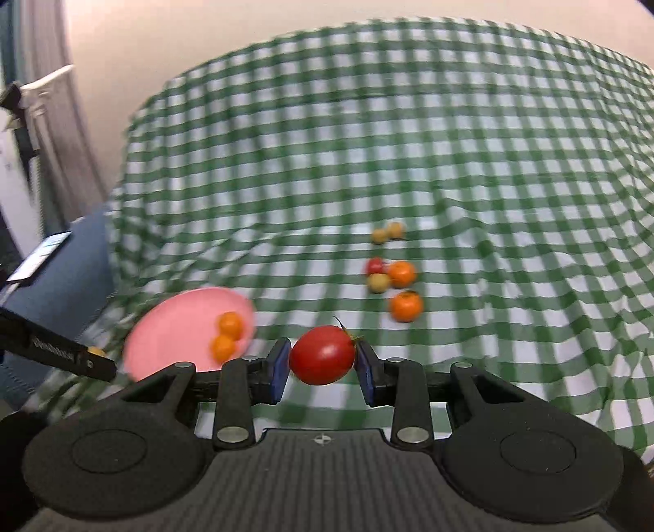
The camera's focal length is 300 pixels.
From this vantage point, how far off is the surface at (483, 197)?
A: 50.6 cm B: 24.1 cm
A
what is distance of the small red tomato near (376, 265) to the camera
A: 66.5 cm B: 29.5 cm C: 19.7 cm D: 44.3 cm
D
Depth to the surface at (276, 192), please.
A: 30.3 cm B: 63.7 cm
B
Estimate the camera's range to the pink plate near (175, 332).
A: 78.0 cm B: 147.5 cm C: 278.9 cm D: 41.2 cm
D
From the surface at (448, 144), how far is the surface at (490, 294)?
A: 35.1 cm B: 24.2 cm
A
